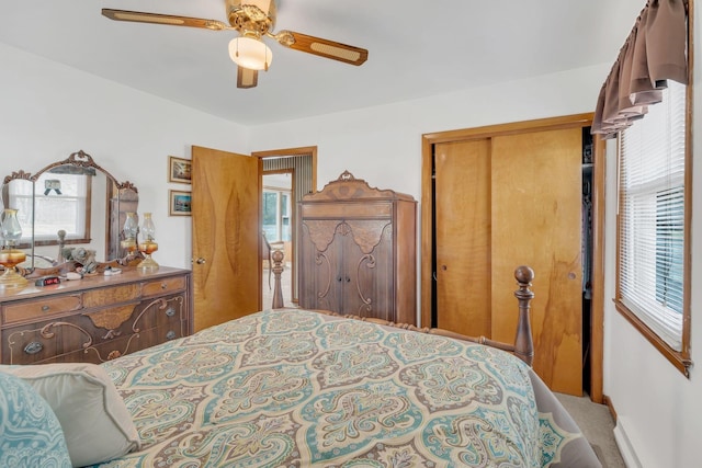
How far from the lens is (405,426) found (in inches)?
36.6

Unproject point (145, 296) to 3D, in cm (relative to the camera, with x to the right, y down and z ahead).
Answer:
(-150, 46, 254)

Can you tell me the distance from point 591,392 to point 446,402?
2296 mm

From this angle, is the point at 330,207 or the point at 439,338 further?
the point at 330,207

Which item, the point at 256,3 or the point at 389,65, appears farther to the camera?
the point at 389,65

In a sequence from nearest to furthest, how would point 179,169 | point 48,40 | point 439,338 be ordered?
point 439,338
point 48,40
point 179,169

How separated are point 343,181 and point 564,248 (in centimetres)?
182

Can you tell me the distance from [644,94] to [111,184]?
3.53 metres

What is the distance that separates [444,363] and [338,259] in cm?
162

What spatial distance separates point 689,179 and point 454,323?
215 centimetres

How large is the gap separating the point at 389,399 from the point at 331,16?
1.93 metres

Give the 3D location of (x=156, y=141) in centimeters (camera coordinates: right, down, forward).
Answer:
(-180, -85, 321)

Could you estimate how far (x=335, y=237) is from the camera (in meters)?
2.88

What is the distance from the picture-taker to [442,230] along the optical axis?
3195 mm

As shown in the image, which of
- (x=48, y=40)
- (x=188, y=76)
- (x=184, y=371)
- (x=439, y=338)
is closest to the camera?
(x=184, y=371)

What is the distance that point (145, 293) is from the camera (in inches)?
99.7

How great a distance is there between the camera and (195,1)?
178cm

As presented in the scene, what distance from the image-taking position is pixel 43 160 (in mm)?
2502

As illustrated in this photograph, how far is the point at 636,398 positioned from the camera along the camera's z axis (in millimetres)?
1910

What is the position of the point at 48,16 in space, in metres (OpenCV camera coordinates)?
(-1.71, -1.23, 1.96)

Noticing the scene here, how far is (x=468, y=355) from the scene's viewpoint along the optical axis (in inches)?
55.7

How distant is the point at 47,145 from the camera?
2516mm
